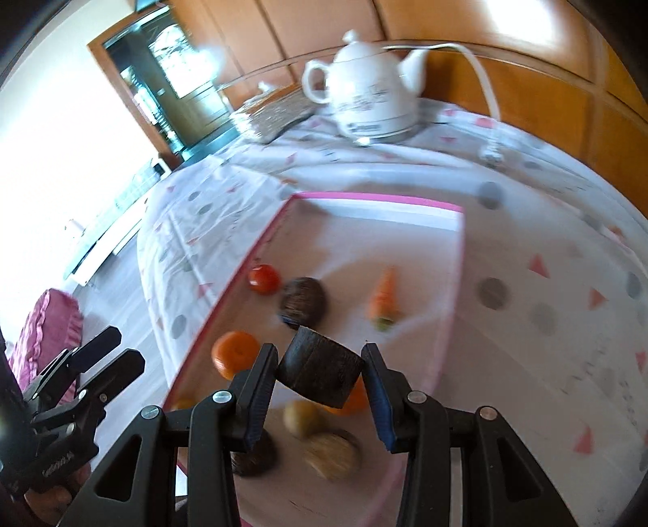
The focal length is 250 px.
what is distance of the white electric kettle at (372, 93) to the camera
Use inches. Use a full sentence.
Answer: The white electric kettle at (372, 93) is at a depth of 10.9 inches.
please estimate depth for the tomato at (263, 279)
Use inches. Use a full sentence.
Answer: The estimated depth of the tomato at (263, 279) from the camera is 8.9 inches.
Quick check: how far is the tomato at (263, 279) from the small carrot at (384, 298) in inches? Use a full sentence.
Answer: The Euclidean distance from the tomato at (263, 279) to the small carrot at (384, 298) measures 4.3 inches.
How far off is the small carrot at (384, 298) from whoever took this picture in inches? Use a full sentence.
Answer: The distance between the lens and the small carrot at (384, 298) is 7.1 inches.
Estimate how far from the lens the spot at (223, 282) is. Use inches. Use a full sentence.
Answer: The distance from the camera to the spot at (223, 282) is 11.0 inches.
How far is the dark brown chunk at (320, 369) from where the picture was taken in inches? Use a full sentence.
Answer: Seen from the camera, the dark brown chunk at (320, 369) lies at a depth of 4.0 inches.
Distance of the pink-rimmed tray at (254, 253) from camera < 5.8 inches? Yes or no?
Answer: No
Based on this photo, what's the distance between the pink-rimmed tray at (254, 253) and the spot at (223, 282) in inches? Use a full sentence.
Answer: The distance from the pink-rimmed tray at (254, 253) to the spot at (223, 282) is 2.4 inches.
